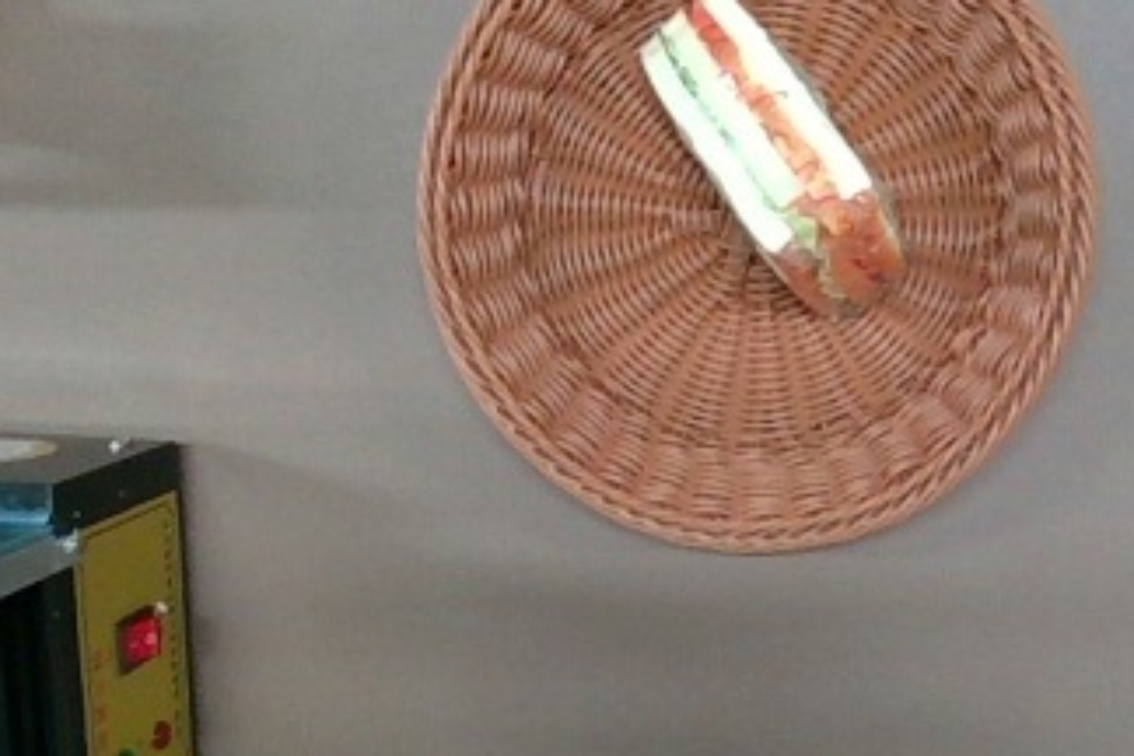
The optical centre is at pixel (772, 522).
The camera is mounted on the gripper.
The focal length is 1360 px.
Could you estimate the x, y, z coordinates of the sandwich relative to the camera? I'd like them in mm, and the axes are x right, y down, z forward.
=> (0, -146, 527)
